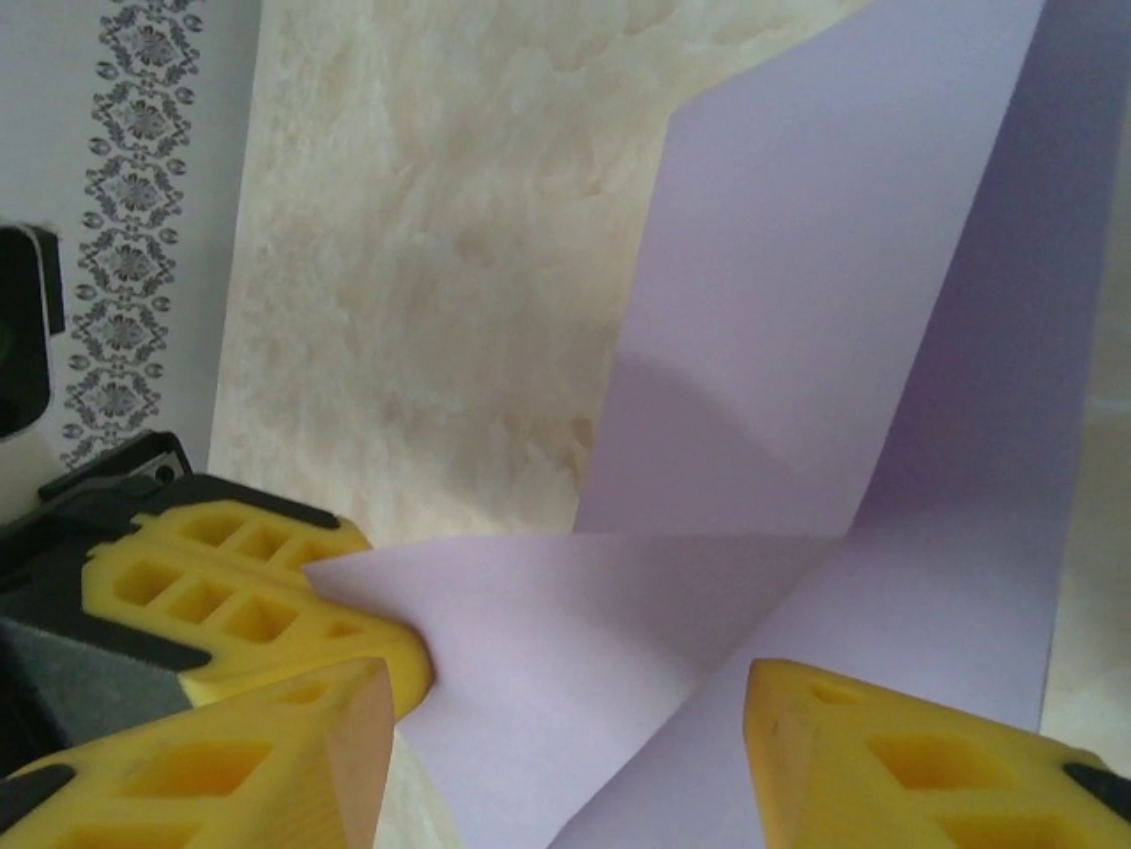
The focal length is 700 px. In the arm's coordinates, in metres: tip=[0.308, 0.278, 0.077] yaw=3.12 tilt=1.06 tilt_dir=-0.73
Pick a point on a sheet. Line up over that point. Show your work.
Sheet: at (582, 619)
Where the gripper would land: (685, 675)
Offset right in the image ~ -0.012 m
Offset up in the image ~ 0.008 m
Image right, in the arm's axes = (cos(yaw), sin(yaw)) = (cos(3.12), sin(3.12)) = (-1.000, 0.022)
Image up, in the arm's axes = (-sin(yaw), cos(yaw)) = (-0.022, -1.000)
Move = offset right * image right + offset up * image up = -0.012 * (-1.000, 0.022) + 0.008 * (-0.022, -1.000) = (0.012, -0.008) m
New position = tip + move = (0.308, 0.278) + (0.012, -0.008) = (0.320, 0.270) m
Distance to move = sqrt(0.012**2 + (-0.008)**2) = 0.014 m
Lined up before the move (within 0.02 m)? 0.014 < 0.02, so yes
